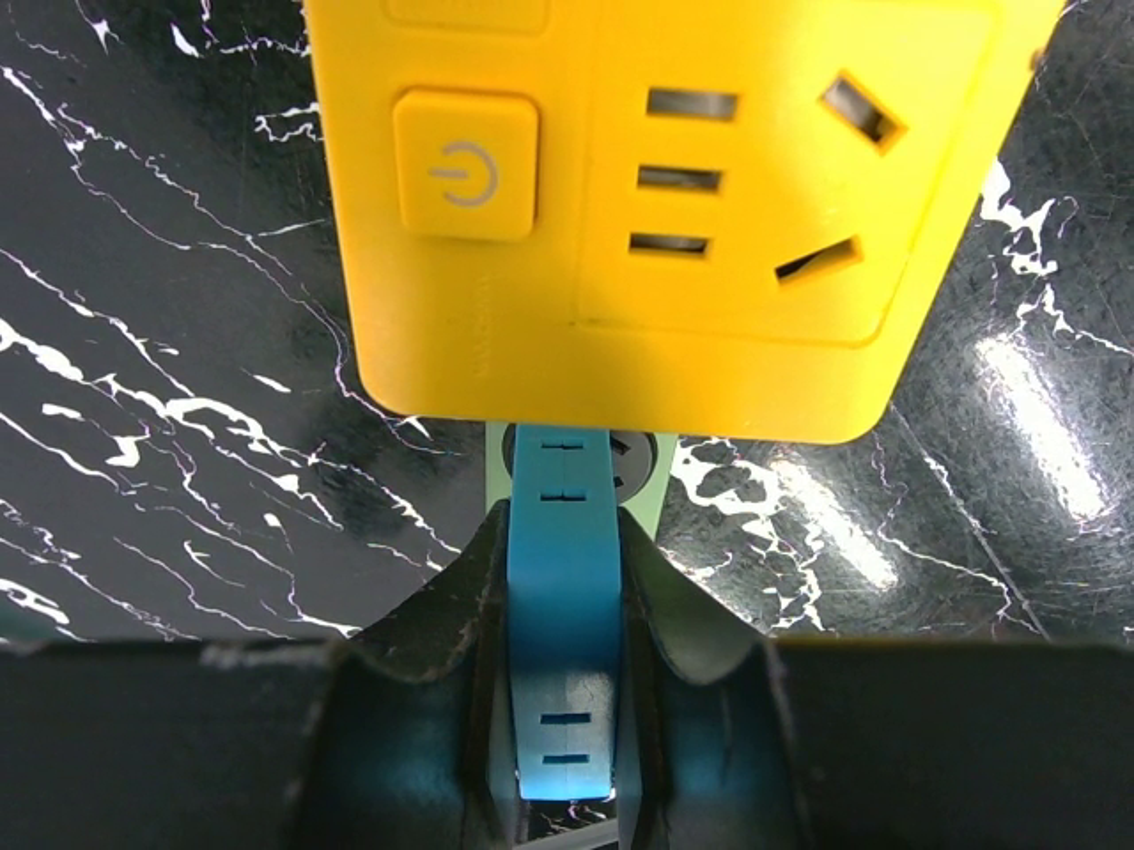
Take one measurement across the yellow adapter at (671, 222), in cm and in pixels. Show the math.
Physical size ≈ 5.8 cm
Endpoints: (337, 222), (966, 222)
Size in the image = 966 - 337 = 629 px
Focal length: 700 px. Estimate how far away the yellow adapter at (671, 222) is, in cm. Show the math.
Depth = focal length · physical size / size in the image = 700 · 5.8 / 629 = 6.5 cm
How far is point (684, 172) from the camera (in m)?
0.062
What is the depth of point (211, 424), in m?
0.204
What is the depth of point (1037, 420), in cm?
19.0
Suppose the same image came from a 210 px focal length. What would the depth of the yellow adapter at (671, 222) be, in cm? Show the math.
Depth = focal length · physical size / size in the image = 210 · 5.8 / 629 = 1.9 cm
